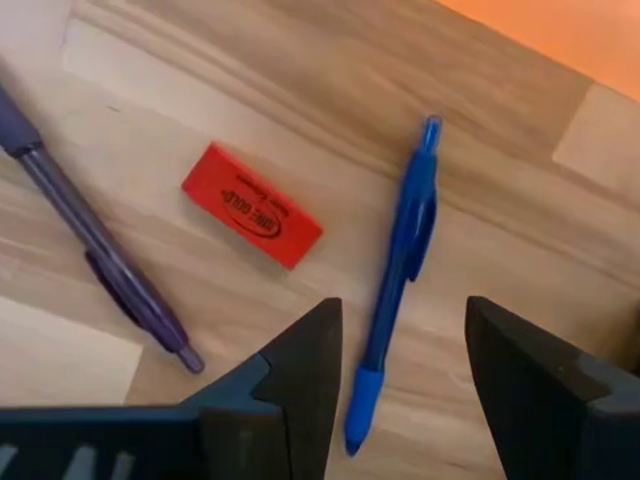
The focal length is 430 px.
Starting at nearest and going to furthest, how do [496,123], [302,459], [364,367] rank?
[302,459]
[496,123]
[364,367]

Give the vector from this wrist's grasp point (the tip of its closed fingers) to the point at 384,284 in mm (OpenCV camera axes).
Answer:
(2, -2, 60)

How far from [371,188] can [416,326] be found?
0.060 metres

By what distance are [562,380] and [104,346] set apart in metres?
0.171

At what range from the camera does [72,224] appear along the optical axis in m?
0.162

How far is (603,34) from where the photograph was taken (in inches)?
5.58

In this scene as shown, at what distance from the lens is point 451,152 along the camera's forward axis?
15.6 cm

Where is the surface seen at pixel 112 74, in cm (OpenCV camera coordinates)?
(-6.9, -5.6, 15.3)

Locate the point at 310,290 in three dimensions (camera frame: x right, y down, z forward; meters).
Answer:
(-0.003, 0.020, 0.172)

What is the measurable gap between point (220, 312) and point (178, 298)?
0.017 m

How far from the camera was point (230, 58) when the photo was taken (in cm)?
15.0

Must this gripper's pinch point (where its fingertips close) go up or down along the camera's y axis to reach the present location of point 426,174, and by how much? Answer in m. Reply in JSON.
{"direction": "up", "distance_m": 0.042}

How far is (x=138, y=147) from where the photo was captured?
0.159 meters

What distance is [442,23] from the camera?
0.144 meters

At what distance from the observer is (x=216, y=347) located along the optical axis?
0.180 m

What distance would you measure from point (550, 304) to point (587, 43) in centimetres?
10.1

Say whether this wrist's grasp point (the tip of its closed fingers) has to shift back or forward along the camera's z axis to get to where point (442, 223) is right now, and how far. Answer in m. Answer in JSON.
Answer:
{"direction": "forward", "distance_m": 0.056}

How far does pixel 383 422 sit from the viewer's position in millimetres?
187

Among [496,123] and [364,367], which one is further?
[364,367]

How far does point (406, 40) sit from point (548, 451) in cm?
13.1

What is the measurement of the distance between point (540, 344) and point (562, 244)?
10.9 cm

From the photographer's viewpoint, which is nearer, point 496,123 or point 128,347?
point 496,123

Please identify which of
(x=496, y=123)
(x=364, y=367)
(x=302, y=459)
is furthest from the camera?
(x=364, y=367)

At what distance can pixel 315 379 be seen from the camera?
0.238 feet

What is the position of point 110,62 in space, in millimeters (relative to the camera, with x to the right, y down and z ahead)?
(-69, -59, 152)

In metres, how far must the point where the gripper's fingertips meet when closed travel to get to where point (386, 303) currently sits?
0.061

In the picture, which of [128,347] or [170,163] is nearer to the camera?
[170,163]
